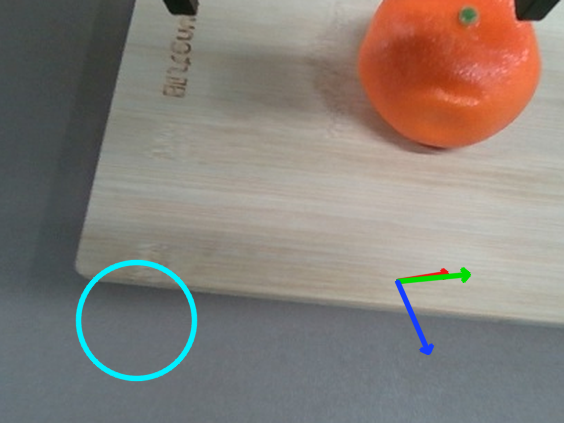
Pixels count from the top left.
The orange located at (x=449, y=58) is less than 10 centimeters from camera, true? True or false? false
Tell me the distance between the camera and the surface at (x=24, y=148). 25.6 centimeters
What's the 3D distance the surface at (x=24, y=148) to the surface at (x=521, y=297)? 23.5 centimeters
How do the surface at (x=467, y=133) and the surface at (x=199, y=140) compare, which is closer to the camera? the surface at (x=467, y=133)
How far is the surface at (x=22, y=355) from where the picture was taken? 23.3 centimeters
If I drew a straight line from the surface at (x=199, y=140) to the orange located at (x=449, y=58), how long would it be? 11.3 centimeters
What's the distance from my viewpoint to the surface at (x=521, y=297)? 22.7 centimeters
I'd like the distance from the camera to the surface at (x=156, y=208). 23.5 centimeters
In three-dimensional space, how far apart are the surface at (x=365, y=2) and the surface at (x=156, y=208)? 14.4 centimeters
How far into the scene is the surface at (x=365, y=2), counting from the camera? 26.4 centimeters
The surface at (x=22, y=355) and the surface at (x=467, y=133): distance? 20.5 centimeters
